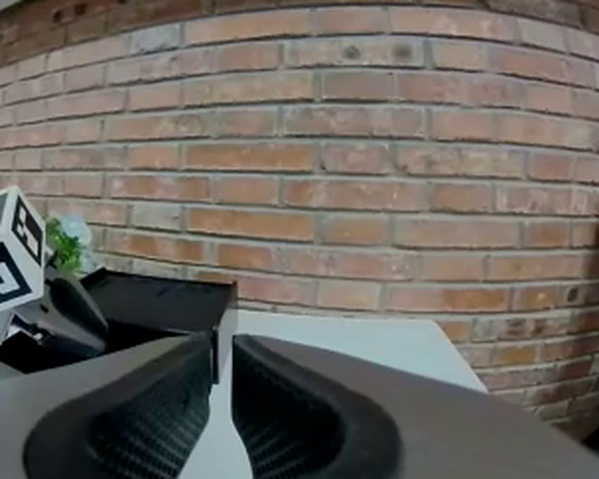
In terms of distance to the camera, between the surface at (328, 52) and the surface at (131, 225) the larger belongs to the surface at (131, 225).
Measured in 3D, the distance from the surface at (131, 225) to the surface at (465, 207) is 64.1 centimeters.
The camera's distance to the surface at (465, 207) comes out to 52.4 centimeters.
The surface at (328, 52) lies at a distance from the surface at (64, 34) of about 61.1 centimeters.
Seen from the camera, the surface at (452, 14) lies at a depth of 43.6 centimeters.
Comparing how far the surface at (341, 50) and the surface at (391, 292) are from the camera, the nearer is the surface at (341, 50).
The camera's distance to the surface at (64, 34) comes out to 43.5 centimeters.
